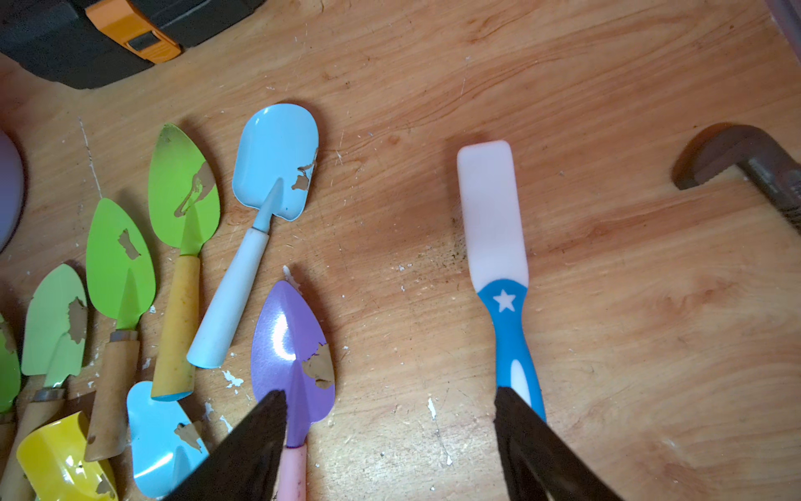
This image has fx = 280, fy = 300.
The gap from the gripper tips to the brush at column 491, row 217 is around 12 cm.
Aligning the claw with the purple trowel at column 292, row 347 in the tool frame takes 8 cm left and 8 cm down.
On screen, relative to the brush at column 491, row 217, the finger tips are lower.
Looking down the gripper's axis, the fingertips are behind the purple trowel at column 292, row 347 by 10 cm.
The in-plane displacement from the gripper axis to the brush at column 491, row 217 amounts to 6 cm right and 2 cm up.
